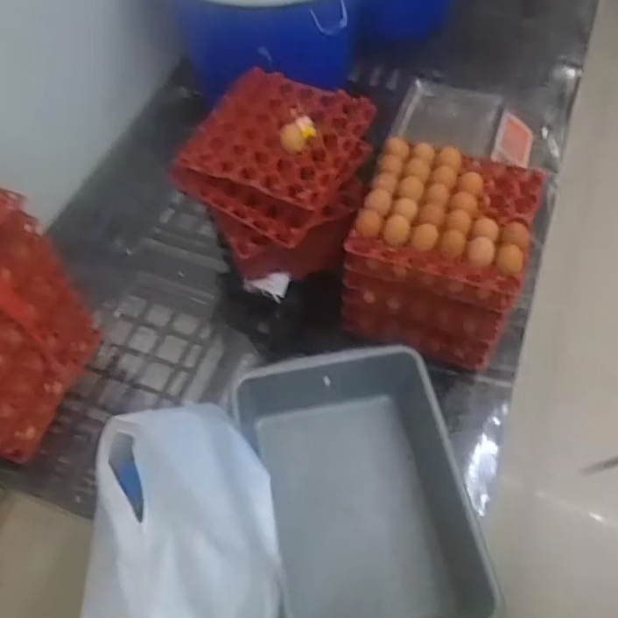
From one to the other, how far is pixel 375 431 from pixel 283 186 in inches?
19.43

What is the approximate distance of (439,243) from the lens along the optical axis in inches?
37.23

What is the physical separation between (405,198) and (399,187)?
0.021 metres

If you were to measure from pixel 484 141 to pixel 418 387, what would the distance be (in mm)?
767

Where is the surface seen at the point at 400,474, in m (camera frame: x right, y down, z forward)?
(0.176, 0.319, 1.125)

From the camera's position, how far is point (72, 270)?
4.299 ft

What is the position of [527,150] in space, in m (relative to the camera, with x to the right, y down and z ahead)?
(0.552, -0.400, 1.479)

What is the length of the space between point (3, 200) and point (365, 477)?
2.522 feet

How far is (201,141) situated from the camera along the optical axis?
1102 mm

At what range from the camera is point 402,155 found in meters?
1.038

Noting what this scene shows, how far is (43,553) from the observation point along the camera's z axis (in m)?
1.153

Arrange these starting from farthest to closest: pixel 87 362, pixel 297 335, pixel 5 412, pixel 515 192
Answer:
1. pixel 297 335
2. pixel 87 362
3. pixel 515 192
4. pixel 5 412

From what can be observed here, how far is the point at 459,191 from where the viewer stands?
1011 mm

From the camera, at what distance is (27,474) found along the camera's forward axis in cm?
106.1

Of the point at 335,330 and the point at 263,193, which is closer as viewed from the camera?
the point at 263,193

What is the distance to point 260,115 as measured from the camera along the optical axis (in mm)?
1164

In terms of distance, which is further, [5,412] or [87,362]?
[87,362]

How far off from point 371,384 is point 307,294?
0.304 m

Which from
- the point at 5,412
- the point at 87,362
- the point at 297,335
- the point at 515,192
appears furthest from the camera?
the point at 297,335

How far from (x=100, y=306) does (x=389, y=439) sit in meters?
0.723

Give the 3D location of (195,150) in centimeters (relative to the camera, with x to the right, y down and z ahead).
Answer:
(-21.1, -29.5, 109.0)

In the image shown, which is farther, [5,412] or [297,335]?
[297,335]

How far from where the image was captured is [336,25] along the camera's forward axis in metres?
1.302
